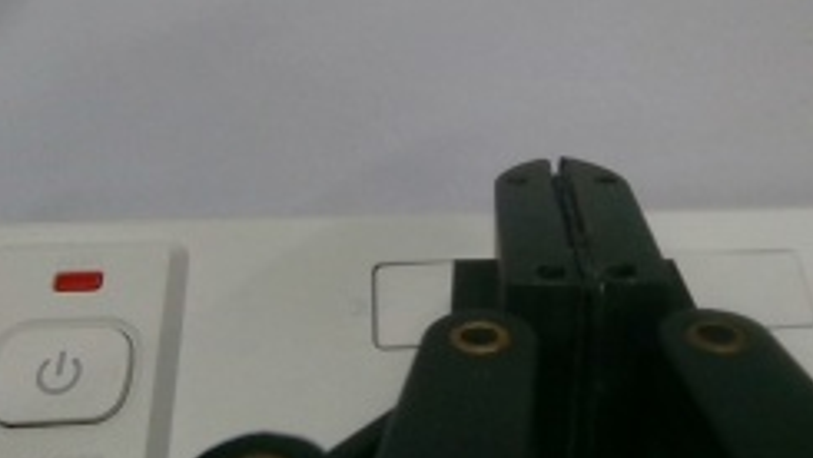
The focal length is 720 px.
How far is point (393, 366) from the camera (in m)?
0.108
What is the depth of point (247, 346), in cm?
10.7
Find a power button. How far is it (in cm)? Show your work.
Pixel: (64, 366)
Edges: (61, 326), (61, 423)
Size in pixels = 423 − 326 = 97 px
Physical size ≈ 1.3 cm
Depth = focal length × physical size / size in pixels = 720 × 1.3 / 97 = 9.6 cm
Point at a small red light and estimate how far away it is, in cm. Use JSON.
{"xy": [77, 280], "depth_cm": 10.6}
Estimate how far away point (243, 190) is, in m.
0.145
